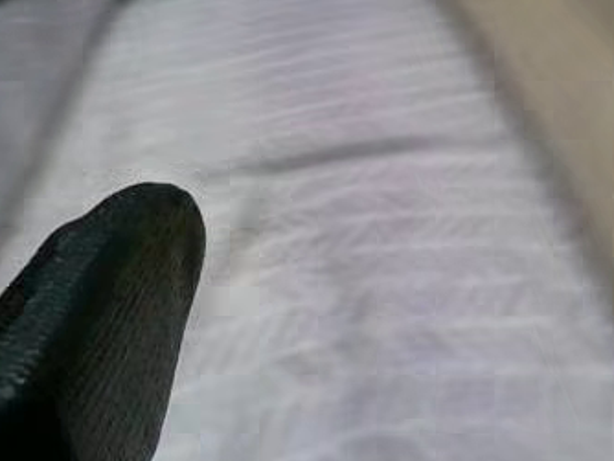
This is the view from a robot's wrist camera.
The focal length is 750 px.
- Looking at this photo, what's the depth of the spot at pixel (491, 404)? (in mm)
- 403 millimeters
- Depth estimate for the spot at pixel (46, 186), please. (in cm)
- 70.1 centimeters
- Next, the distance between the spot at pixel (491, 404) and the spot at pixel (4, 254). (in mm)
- 412 millimeters
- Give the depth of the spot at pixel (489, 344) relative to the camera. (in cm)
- 43.3 centimeters
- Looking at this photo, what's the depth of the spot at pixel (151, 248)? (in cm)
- 8.7 centimeters
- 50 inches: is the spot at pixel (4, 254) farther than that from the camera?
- No
